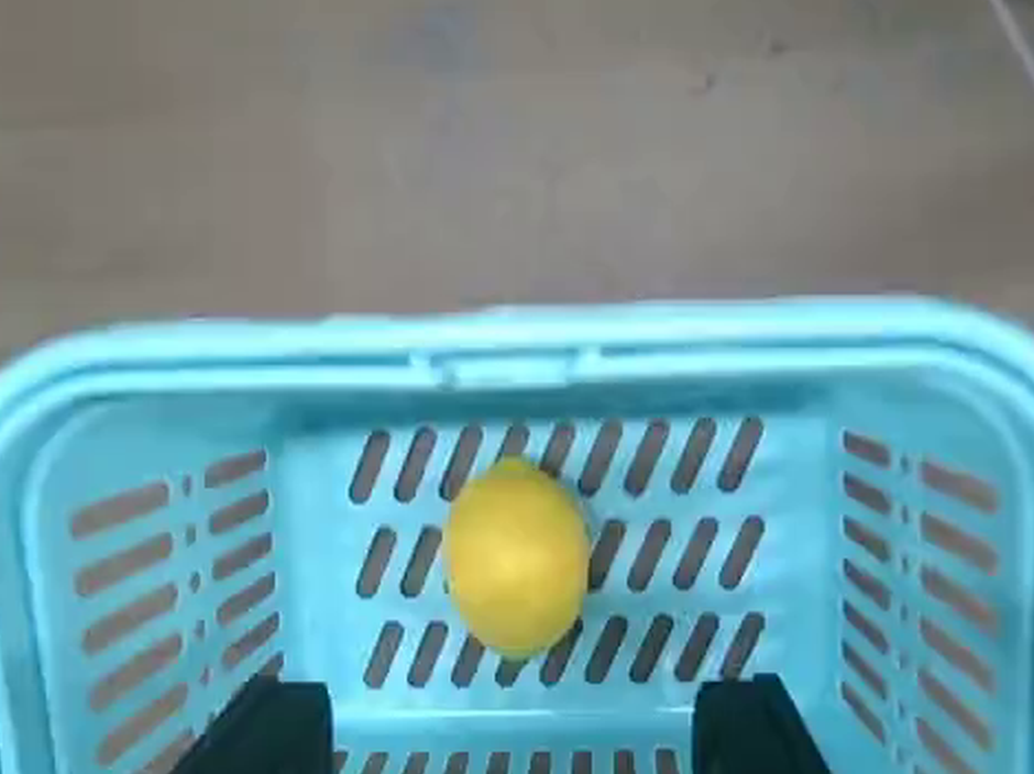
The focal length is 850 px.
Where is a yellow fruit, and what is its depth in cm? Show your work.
Pixel: (513, 533)
Opposite edges: (517, 460), (517, 656)
Span in the image = 656 - 460 = 196 px
Actual span ~ 8.4 cm
Distance from the camera = focal length * actual span / span in the image = 850 * 8.4 / 196 = 36.4 cm
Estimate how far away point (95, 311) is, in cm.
40.5
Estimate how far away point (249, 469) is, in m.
0.373
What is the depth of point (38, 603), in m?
0.248
